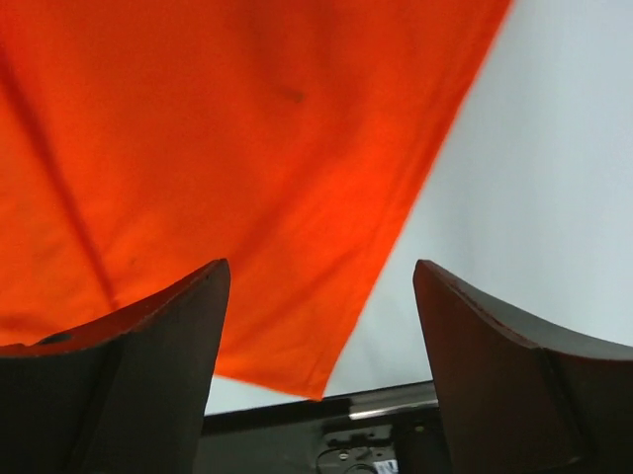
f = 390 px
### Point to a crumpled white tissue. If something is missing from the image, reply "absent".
absent

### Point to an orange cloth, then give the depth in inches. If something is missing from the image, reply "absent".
(198, 149), 10.2 inches

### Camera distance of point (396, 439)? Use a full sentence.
Point (396, 439) has a depth from the camera of 15.4 inches.

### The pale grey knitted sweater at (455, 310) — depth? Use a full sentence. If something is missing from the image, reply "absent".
absent

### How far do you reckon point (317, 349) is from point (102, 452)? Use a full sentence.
The estimated distance from point (102, 452) to point (317, 349) is 11.0 inches.

